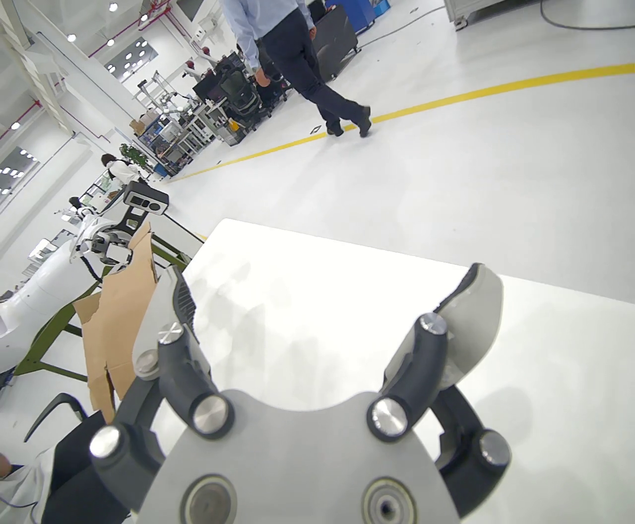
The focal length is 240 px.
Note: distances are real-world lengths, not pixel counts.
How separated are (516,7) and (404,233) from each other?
2486mm

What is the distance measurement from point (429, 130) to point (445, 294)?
154.2cm

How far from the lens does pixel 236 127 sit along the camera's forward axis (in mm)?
3535

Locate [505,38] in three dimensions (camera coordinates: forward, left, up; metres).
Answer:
(1.568, -1.427, 1.534)

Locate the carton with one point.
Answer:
(116, 317)

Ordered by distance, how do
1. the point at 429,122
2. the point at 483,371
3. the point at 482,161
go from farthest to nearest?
the point at 429,122, the point at 482,161, the point at 483,371

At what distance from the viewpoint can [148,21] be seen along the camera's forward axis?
425.6 centimetres

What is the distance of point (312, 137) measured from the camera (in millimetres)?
2355

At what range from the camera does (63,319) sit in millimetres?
802

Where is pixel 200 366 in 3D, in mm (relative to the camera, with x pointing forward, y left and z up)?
(70, 35, -37)

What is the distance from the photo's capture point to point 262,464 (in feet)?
0.16

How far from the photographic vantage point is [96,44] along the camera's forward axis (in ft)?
12.59

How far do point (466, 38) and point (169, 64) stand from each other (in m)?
5.47

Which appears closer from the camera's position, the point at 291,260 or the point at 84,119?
the point at 291,260

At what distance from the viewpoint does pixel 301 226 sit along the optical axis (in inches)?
64.24

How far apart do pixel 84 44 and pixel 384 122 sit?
5710 millimetres

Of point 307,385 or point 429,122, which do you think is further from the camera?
point 429,122

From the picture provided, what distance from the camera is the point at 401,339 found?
0.878ft
